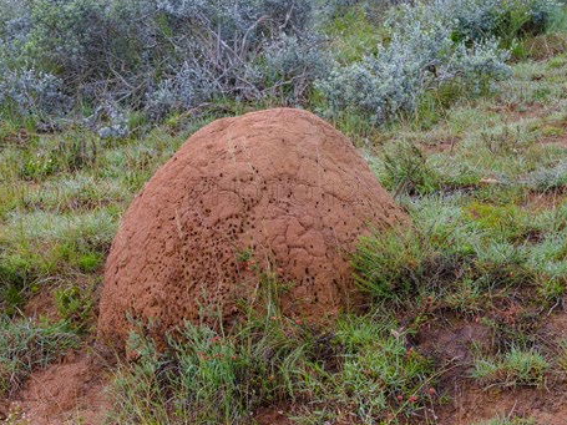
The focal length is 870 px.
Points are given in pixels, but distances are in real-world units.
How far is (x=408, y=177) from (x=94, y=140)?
278 centimetres

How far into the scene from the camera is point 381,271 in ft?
14.1

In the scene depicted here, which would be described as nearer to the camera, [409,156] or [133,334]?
[133,334]

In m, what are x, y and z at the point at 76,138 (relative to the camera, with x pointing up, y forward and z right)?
(0.60, 7.23, -1.69)

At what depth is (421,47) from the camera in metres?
8.19

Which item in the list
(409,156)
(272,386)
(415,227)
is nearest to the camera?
(272,386)

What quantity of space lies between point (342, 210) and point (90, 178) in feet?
8.77

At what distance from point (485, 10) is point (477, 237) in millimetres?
5016

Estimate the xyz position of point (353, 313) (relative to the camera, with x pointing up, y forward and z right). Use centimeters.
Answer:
(-49, 426, 34)

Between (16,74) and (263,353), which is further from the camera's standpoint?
(16,74)

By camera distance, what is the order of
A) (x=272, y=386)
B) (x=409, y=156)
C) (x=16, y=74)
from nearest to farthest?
(x=272, y=386), (x=409, y=156), (x=16, y=74)

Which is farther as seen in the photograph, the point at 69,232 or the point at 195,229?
the point at 69,232

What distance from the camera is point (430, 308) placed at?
4250 mm

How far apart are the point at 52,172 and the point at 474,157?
3.24 m

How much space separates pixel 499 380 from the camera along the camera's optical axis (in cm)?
386

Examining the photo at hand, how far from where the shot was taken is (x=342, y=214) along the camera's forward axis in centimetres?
441

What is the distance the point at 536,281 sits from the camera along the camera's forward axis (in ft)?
14.2

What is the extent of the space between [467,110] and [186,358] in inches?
160

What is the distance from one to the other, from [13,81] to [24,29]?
1457mm

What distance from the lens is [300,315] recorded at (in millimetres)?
4164

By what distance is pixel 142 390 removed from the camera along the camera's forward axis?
4075 millimetres

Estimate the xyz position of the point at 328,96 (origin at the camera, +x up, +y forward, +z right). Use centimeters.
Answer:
(99, 749, 38)

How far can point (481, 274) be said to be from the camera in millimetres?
4400
